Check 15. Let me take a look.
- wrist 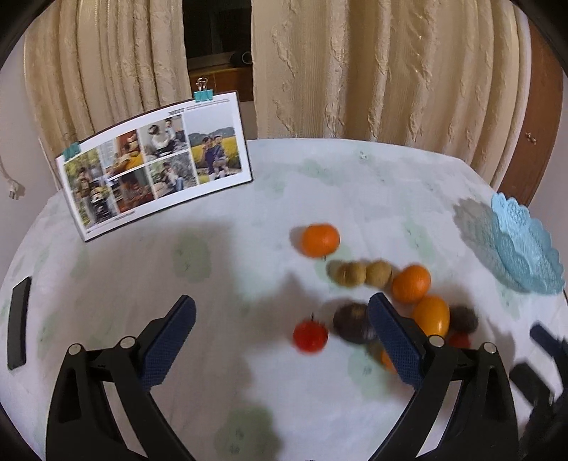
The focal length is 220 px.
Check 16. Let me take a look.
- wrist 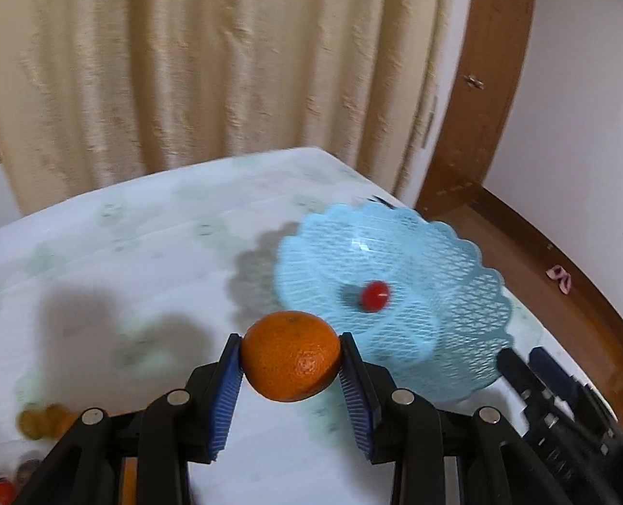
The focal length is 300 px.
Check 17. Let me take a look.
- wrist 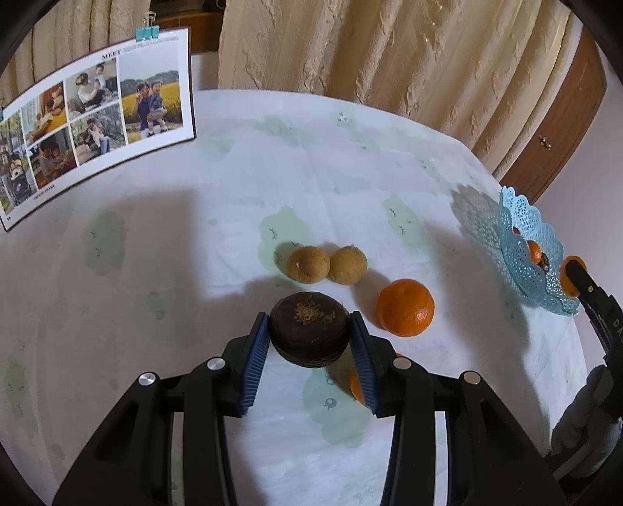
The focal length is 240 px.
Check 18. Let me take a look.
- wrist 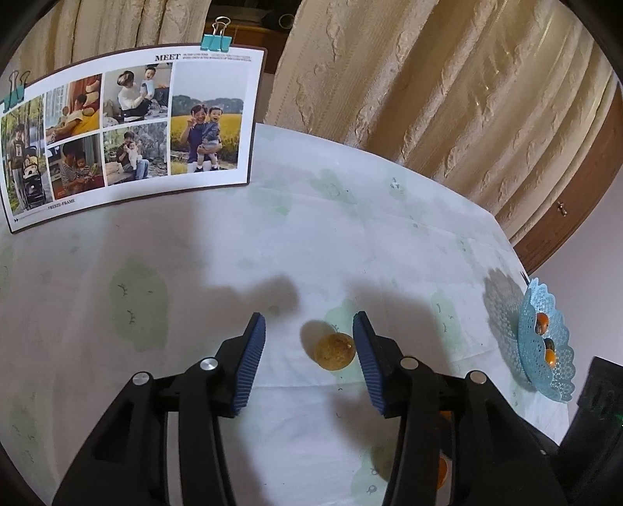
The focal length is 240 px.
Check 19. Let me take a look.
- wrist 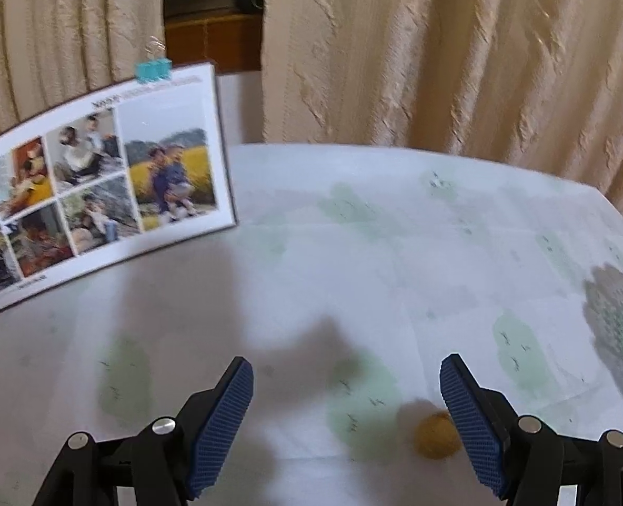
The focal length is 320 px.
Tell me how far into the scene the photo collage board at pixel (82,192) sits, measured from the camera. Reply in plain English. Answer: 206 millimeters.
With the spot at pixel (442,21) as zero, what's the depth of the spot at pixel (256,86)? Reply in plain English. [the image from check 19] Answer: Something like 122 millimeters.
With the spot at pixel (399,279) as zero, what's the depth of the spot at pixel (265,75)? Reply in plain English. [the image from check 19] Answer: Roughly 195 millimeters farther from the camera.
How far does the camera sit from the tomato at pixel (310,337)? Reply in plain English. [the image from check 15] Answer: It's 145 millimeters away.
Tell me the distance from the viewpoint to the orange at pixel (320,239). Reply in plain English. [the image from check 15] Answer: Roughly 204 millimeters from the viewpoint.
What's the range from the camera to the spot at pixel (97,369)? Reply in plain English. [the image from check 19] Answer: Maybe 172 millimeters.
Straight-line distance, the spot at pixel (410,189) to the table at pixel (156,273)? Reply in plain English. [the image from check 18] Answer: 359 millimeters or so.
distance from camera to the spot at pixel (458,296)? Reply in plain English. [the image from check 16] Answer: Roughly 274 millimeters from the viewpoint.
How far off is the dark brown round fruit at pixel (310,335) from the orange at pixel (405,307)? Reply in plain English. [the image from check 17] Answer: Approximately 66 millimeters.
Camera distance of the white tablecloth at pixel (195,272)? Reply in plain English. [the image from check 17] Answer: 148 millimeters, roughly.
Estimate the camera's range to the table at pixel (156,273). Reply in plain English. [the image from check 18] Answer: It's about 149 millimeters away.
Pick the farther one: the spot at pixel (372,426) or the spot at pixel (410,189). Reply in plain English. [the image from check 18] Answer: I'd go with the spot at pixel (410,189).
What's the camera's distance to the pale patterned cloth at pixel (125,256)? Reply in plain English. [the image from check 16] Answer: 274 millimeters.
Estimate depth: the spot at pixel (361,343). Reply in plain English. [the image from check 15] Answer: That's 143 millimeters.
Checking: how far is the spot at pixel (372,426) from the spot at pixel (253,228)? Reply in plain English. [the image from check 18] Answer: About 183 millimeters.
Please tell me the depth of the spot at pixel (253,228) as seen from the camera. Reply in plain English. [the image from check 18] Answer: It's 203 millimeters away.
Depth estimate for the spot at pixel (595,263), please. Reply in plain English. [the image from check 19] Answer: The spot at pixel (595,263) sits about 264 millimeters away.
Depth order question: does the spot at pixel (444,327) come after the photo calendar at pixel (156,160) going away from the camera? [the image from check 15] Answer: No
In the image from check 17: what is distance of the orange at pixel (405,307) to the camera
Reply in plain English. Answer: 135 millimeters, roughly.
